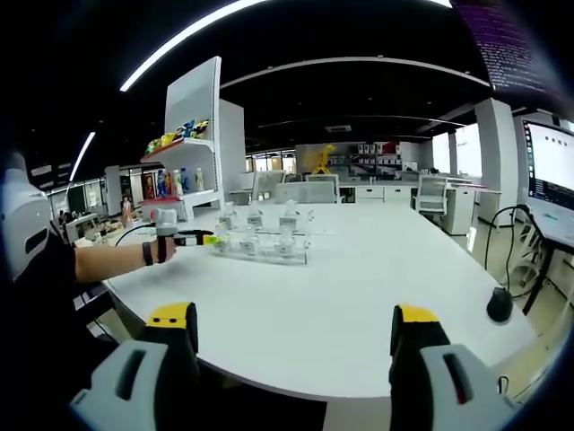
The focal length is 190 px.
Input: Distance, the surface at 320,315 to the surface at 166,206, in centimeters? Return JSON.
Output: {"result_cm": 126.5}
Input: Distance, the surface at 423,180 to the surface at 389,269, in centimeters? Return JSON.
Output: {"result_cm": 240.5}
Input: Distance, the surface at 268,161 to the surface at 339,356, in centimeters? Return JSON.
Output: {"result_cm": 575.7}
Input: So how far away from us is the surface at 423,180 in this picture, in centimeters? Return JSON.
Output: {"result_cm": 214.1}
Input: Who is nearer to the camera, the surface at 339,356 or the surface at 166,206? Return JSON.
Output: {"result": "surface at 339,356"}
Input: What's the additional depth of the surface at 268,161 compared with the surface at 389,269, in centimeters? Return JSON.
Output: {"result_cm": 516.1}
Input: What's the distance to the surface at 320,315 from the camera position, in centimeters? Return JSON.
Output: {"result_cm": 29.9}
